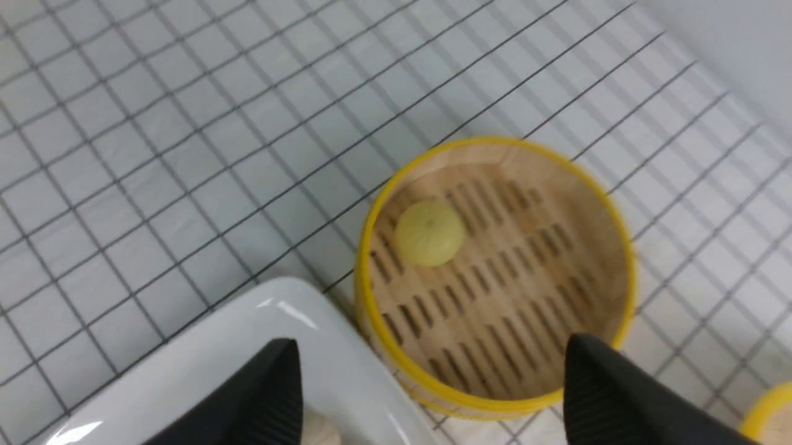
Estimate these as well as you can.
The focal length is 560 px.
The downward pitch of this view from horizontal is 65 degrees.
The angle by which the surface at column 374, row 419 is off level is 8 degrees.
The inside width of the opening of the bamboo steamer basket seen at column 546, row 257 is 22 cm.
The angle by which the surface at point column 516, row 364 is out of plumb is 82 degrees.
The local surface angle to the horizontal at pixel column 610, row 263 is 62 degrees.
